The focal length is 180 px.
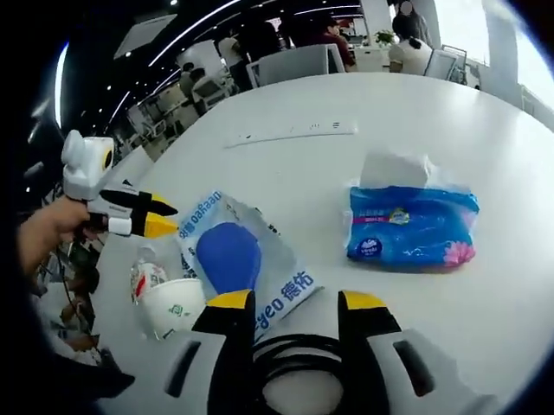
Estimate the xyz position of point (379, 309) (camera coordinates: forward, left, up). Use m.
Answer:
(0.075, -0.045, -0.050)

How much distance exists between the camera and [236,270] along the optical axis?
193mm

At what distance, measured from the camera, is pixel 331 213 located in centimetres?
21.3

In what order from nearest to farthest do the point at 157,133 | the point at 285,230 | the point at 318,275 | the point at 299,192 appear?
the point at 318,275
the point at 285,230
the point at 299,192
the point at 157,133

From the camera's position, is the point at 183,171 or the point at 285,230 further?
the point at 183,171

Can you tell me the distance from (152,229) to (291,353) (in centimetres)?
21.6

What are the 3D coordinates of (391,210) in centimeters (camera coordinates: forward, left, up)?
(15.5, -9.5, 0.0)

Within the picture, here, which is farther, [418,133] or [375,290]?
[418,133]

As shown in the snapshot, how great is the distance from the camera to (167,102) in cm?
328.4

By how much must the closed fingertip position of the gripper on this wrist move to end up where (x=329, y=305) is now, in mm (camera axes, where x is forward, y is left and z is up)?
(23, -24, -33)

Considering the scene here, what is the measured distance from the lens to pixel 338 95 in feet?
1.479

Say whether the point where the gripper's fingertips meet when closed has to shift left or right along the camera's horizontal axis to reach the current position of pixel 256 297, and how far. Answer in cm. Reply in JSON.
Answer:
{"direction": "left", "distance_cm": 4.7}

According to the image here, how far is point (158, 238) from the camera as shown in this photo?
28.4 centimetres

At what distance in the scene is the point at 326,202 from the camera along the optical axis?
0.738 ft

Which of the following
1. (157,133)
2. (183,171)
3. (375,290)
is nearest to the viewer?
(375,290)

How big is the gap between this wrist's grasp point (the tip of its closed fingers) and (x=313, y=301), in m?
0.044

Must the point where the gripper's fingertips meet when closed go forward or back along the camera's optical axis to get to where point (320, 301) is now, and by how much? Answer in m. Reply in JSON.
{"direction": "forward", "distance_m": 0.028}

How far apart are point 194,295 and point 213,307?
0.078 m

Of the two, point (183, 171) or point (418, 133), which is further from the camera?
point (183, 171)

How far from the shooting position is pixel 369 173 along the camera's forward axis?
0.475 ft

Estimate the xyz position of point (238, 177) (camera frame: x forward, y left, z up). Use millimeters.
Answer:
(314, 95, 59)

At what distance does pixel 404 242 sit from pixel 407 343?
110 mm

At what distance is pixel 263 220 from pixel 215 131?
0.458 metres

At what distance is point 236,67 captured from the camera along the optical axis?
5.826ft

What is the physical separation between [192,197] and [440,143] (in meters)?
0.481

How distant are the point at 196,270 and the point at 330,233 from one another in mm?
181

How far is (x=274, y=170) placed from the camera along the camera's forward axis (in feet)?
0.967
